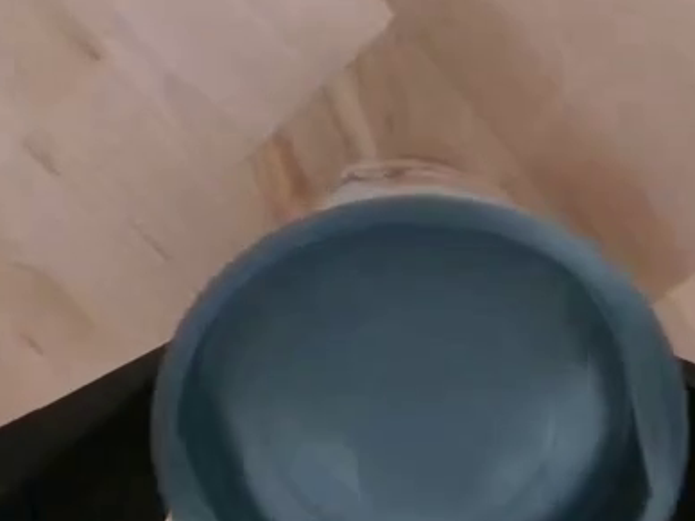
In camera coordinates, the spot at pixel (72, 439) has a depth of 0.067 metres.
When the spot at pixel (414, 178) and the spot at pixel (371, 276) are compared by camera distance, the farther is the spot at pixel (414, 178).
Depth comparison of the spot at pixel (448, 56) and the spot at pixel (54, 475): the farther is the spot at pixel (448, 56).
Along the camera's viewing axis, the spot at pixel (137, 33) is 0.114 metres out.
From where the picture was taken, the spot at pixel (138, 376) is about 0.086 metres away.
